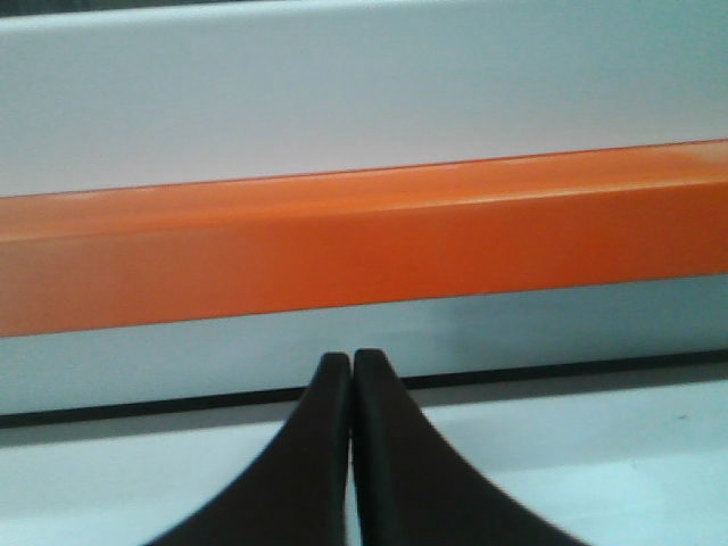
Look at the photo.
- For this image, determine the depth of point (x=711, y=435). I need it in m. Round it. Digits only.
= 0.14
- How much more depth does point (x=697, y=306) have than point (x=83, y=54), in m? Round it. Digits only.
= 0.04
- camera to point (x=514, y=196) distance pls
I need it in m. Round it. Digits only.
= 0.11
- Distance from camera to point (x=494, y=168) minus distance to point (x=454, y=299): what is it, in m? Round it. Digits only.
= -0.03
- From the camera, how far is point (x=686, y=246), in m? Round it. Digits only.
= 0.12
